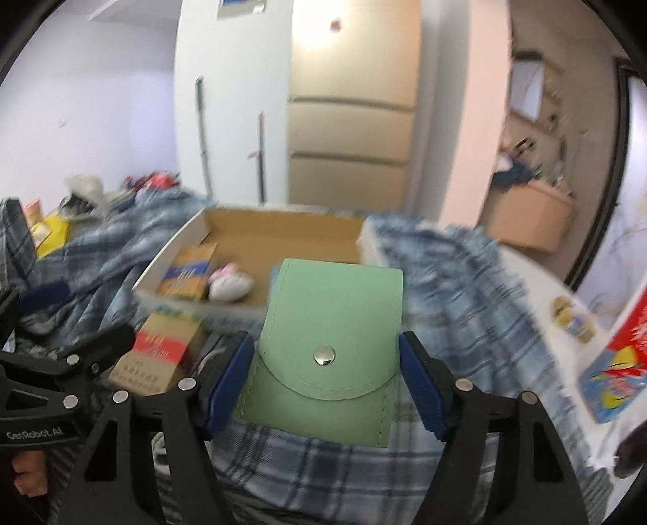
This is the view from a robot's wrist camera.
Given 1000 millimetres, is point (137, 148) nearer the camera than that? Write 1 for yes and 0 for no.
0
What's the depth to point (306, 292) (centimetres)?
13.1 centimetres.
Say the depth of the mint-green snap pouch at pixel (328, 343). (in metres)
0.113 metres.
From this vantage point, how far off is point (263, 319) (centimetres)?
19.1 centimetres.
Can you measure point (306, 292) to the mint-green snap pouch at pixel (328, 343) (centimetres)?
3.1 centimetres.
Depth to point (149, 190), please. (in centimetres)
40.6 centimetres.
